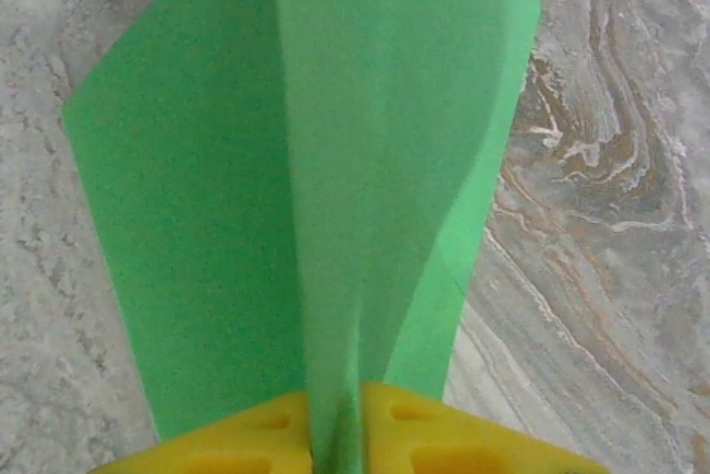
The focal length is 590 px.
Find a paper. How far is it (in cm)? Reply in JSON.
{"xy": [224, 95], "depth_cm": 13.3}
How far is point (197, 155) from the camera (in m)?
0.126
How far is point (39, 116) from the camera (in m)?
0.126
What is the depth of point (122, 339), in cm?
10.9
